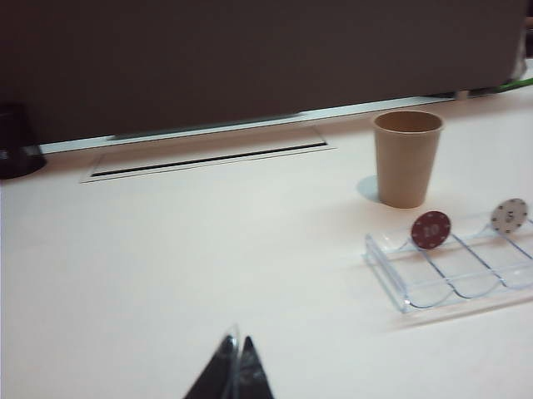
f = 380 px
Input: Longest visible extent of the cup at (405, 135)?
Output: 112 mm
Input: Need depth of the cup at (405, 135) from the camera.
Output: 373 mm
